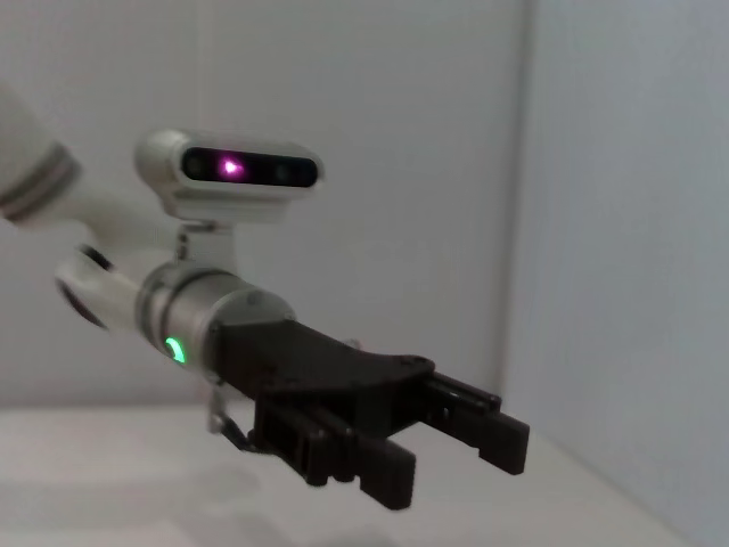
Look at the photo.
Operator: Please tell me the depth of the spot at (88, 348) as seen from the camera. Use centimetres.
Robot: In this image, the depth of the spot at (88, 348) is roughly 76.1 centimetres.
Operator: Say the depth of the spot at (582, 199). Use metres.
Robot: From the viewpoint of this photo, the spot at (582, 199) is 0.711 metres away.
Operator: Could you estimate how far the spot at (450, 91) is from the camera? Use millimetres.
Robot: The estimated depth of the spot at (450, 91) from the camera is 824 millimetres.
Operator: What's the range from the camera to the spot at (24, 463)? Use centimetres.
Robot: Measured from the camera, the spot at (24, 463) is 63.4 centimetres away.
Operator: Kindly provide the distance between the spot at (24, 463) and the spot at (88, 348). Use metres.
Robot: In the real scene, the spot at (24, 463) and the spot at (88, 348) are separated by 0.157 metres, point to point.
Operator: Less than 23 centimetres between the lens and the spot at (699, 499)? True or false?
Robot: false
